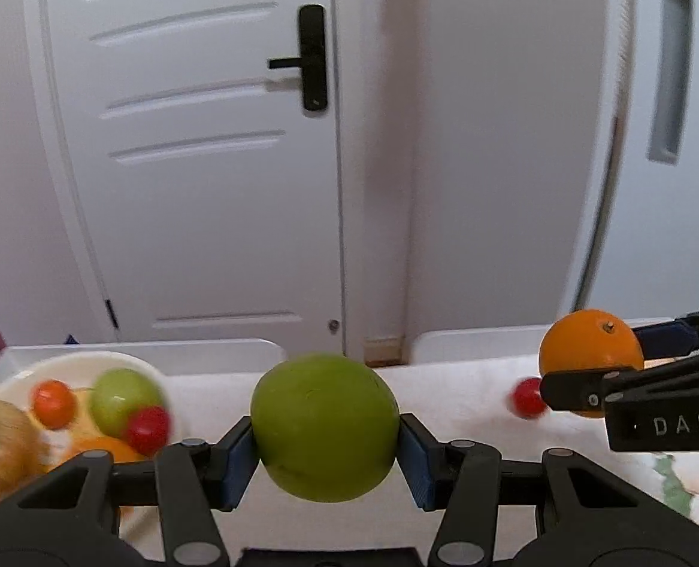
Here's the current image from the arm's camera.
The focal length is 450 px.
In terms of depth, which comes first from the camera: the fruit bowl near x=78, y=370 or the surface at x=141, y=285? The fruit bowl near x=78, y=370.
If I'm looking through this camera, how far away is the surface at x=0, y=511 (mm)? 54 millimetres.
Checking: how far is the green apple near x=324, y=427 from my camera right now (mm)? 121 millimetres.
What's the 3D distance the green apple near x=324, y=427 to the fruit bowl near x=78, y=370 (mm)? 303 millimetres.
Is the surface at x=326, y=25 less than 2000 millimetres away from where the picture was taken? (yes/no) Yes.
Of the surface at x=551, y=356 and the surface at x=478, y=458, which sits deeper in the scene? The surface at x=551, y=356.
